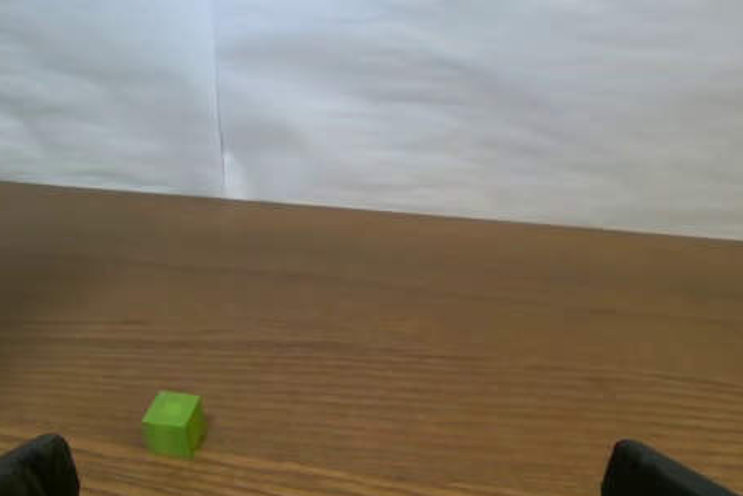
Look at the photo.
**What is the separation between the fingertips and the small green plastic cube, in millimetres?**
228

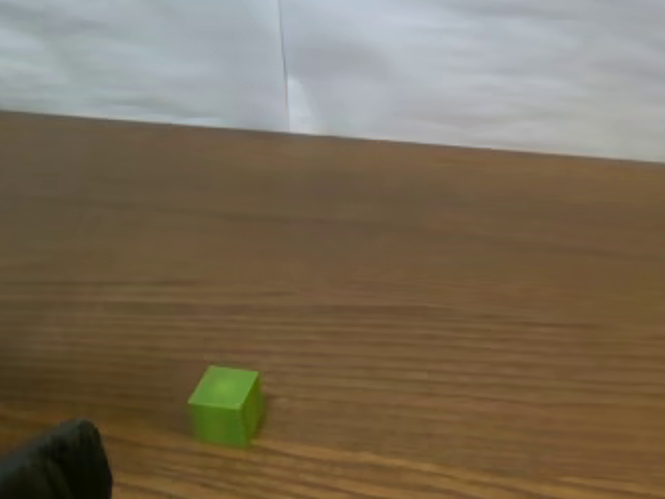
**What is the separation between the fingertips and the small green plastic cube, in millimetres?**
227

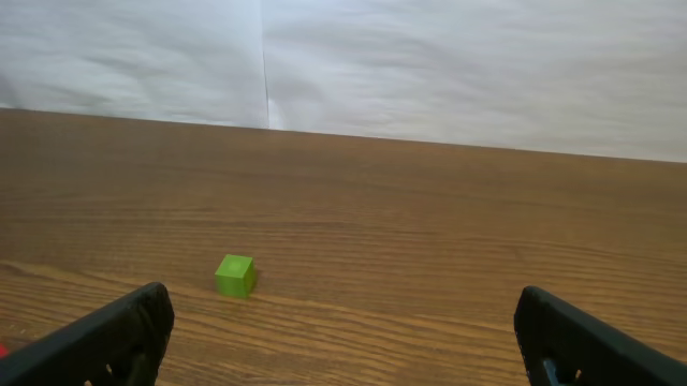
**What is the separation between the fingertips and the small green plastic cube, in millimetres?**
228

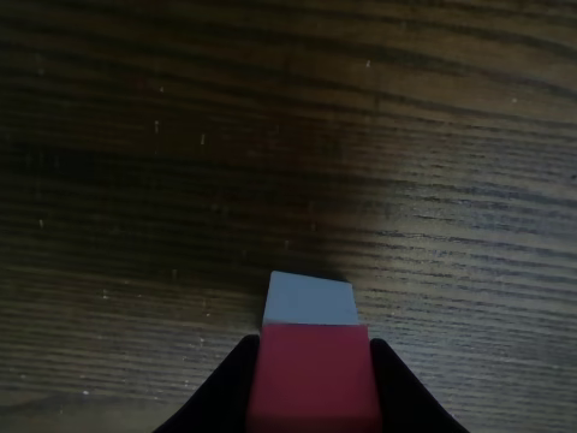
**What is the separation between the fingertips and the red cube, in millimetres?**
26

